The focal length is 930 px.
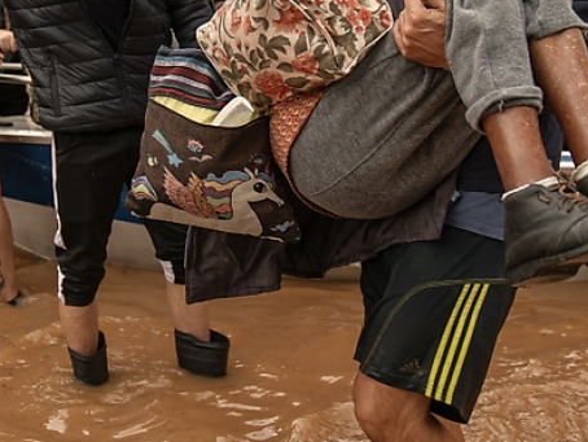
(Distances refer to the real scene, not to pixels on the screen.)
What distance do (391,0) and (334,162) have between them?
0.49m

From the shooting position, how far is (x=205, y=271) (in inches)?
108

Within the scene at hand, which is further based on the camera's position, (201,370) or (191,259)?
(201,370)

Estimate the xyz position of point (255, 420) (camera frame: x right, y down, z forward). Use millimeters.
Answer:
(-142, 756, 3679)

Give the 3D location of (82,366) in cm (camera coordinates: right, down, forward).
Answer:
(-86, 58, 394)

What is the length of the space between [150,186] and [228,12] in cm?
56

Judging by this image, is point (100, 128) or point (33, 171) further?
point (33, 171)

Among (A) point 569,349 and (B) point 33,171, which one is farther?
(B) point 33,171

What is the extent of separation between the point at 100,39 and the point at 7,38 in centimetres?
215

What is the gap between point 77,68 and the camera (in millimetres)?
3623

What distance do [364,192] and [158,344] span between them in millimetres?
2423

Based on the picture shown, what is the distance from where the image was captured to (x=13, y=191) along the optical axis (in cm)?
557

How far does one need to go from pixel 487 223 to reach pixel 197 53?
894 millimetres

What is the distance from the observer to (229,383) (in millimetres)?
4025

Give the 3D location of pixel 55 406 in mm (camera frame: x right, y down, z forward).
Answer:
(-923, 711, 3784)

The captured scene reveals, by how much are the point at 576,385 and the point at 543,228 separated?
2.23 meters

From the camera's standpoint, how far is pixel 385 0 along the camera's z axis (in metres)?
2.31

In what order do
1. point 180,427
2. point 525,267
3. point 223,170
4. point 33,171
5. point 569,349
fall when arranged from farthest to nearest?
1. point 33,171
2. point 569,349
3. point 180,427
4. point 223,170
5. point 525,267

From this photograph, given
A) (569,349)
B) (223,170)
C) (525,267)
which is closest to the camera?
(525,267)

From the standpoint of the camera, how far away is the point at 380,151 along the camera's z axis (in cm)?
217

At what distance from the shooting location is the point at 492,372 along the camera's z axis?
407 cm

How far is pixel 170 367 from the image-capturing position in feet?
13.8

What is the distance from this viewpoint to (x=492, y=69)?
1.91 meters
